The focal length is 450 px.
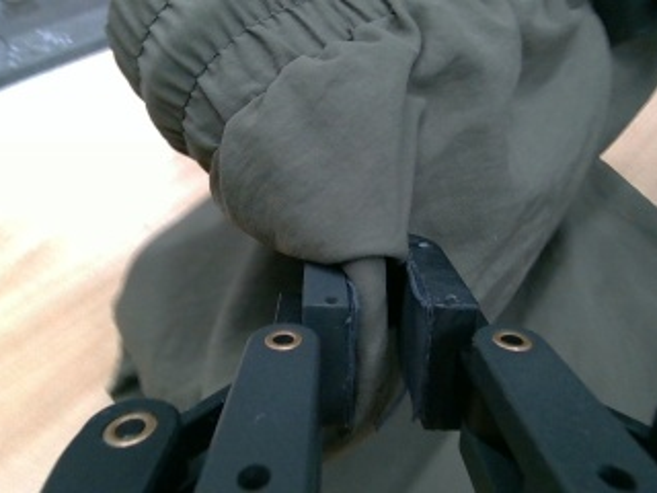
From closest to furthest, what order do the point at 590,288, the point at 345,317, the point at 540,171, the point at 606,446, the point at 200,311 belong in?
1. the point at 606,446
2. the point at 345,317
3. the point at 540,171
4. the point at 200,311
5. the point at 590,288

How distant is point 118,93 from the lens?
0.286m

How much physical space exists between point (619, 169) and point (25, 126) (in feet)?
1.218

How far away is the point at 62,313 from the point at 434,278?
18.2 cm

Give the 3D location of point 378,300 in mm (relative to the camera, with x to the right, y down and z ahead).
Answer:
(10, 11, 90)

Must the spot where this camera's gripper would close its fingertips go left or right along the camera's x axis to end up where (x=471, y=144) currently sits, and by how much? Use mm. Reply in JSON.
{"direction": "right", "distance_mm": 27}

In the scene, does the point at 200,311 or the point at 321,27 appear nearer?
the point at 321,27

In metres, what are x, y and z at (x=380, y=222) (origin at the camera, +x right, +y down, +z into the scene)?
(0.011, -0.005, 0.092)

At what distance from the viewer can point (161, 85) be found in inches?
3.96

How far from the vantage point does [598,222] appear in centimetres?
26.1

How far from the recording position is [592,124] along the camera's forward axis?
0.164 meters

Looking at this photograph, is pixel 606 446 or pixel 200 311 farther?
pixel 200 311

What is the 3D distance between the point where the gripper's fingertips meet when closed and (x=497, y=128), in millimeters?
54

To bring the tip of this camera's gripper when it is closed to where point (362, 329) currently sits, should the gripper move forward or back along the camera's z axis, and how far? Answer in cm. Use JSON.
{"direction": "back", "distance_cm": 2.4}

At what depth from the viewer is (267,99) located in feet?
0.296

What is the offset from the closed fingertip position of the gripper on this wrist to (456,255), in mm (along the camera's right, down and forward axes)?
(27, -5, 14)

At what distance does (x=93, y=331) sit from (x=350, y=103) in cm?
16.6

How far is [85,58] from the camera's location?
304mm

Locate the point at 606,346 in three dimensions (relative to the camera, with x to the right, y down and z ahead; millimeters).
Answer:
(138, 49, 219)

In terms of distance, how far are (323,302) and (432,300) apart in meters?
0.019

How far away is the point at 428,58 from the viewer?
4.09 inches

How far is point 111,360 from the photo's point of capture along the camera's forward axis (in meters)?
0.190

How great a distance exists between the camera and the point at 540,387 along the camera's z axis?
59 millimetres

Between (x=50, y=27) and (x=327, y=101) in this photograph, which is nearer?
(x=327, y=101)

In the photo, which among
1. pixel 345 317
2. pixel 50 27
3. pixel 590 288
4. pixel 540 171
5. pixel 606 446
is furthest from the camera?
pixel 50 27

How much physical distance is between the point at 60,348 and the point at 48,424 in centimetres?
3.2

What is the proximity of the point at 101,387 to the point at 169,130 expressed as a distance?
0.122 meters
